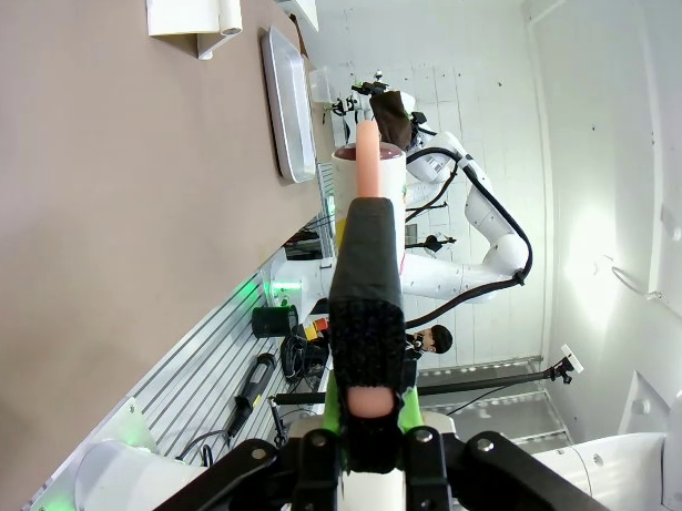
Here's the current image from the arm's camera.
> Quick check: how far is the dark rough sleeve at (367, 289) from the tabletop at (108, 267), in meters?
The dark rough sleeve at (367, 289) and the tabletop at (108, 267) are 0.287m apart.
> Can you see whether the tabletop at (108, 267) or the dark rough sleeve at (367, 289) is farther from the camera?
Ranking the tabletop at (108, 267) and the dark rough sleeve at (367, 289) by depth, the farther comes out as the tabletop.
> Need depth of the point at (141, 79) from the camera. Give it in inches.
The camera is separated from the point at (141, 79) by 14.0in.
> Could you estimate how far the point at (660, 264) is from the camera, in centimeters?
The distance between the lens and the point at (660, 264) is 201.0cm.
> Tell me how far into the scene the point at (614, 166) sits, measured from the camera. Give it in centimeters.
In camera coordinates, the point at (614, 166) has a depth of 245.8cm.
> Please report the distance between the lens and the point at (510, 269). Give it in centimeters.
The point at (510, 269) is at a depth of 100.2cm.
